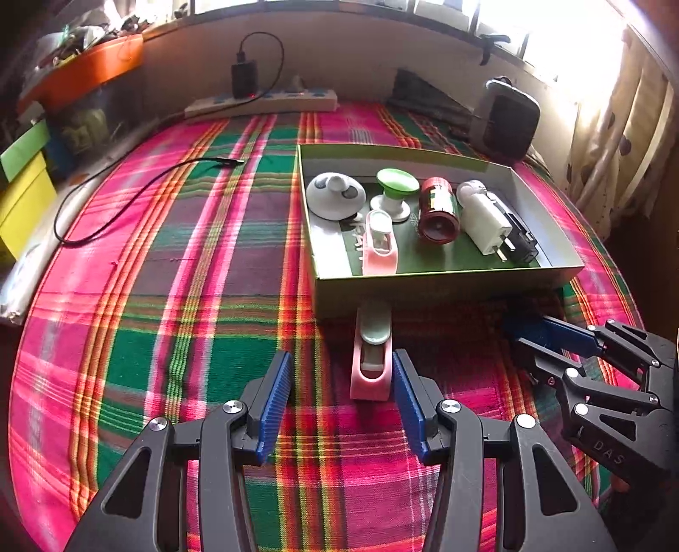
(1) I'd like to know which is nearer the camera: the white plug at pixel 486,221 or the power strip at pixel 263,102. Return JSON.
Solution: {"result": "white plug"}
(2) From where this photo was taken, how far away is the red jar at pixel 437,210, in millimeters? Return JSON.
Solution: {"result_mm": 164}
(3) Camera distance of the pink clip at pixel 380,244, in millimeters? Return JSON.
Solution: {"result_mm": 152}
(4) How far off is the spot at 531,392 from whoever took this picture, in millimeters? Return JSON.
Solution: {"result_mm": 128}
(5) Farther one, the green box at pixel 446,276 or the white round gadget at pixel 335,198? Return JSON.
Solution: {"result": "white round gadget"}
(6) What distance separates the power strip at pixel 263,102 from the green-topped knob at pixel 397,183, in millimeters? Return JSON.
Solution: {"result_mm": 304}
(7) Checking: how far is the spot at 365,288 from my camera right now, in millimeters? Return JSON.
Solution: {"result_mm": 124}
